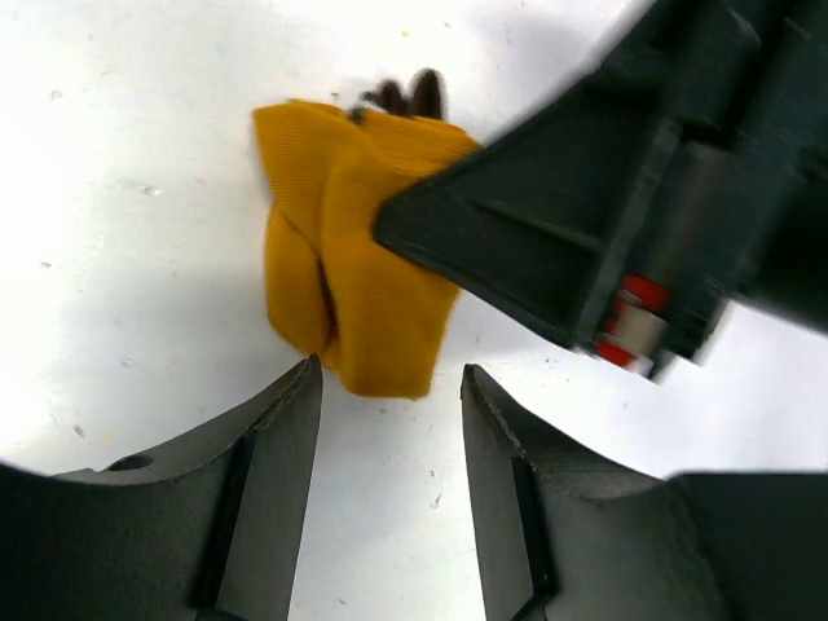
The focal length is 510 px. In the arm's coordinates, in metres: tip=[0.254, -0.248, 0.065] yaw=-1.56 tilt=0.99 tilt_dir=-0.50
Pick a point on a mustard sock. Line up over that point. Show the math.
Mustard sock: at (375, 330)
Going straight down, the gripper lands at: (348, 361)
Gap right in the image ≈ 0.006 m
Gap up in the image ≈ 0.011 m
Image right, in the arm's axes = (cos(yaw), sin(yaw)) = (cos(-1.56), sin(-1.56)) = (0.011, -1.000)
Image up, in the arm's axes = (-sin(yaw), cos(yaw)) = (1.000, 0.011)
Move = gap right · image right + gap up · image up = 0.006 · (0.011, -1.000) + 0.011 · (1.000, 0.011) = (0.011, -0.006) m
New position = tip + move = (0.254, -0.248) + (0.011, -0.006) = (0.265, -0.254) m
Distance to move = √(0.011² + (-0.006)²) = 0.013 m
Lined up to begin with (within 0.02 m)? 0.013 < 0.02, so yes
